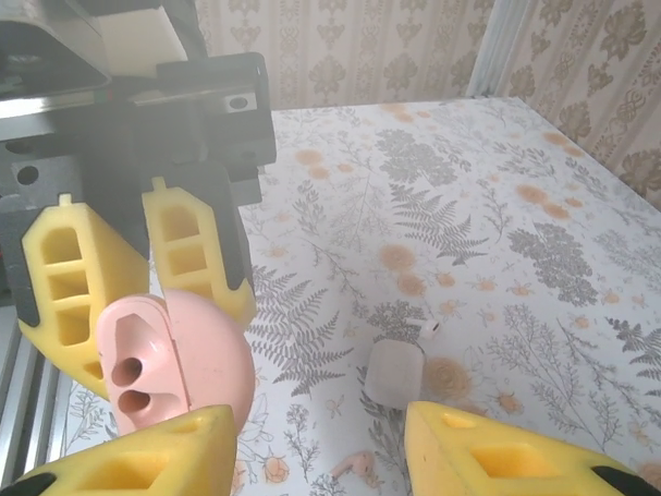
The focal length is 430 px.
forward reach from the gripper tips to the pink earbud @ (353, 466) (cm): 14.9
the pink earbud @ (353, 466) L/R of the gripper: right
